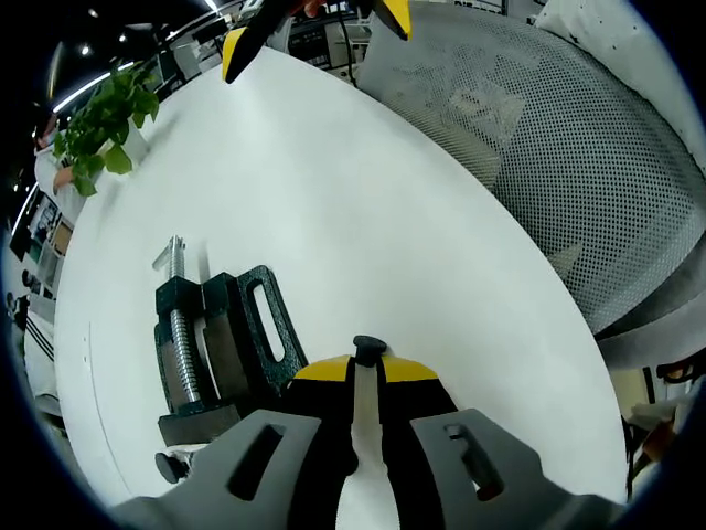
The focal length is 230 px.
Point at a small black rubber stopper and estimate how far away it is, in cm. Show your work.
Location: (371, 348)
Opposite edges: (356, 351), (384, 351)
Apparent size = 384 − 356 = 28 px
True size ≈ 1.5 cm
Distance = focal length × true size ÷ apparent size = 230 × 1.5 ÷ 28 = 12.3 cm
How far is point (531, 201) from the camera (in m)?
0.16
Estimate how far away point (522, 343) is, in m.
0.12
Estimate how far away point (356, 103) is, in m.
0.27
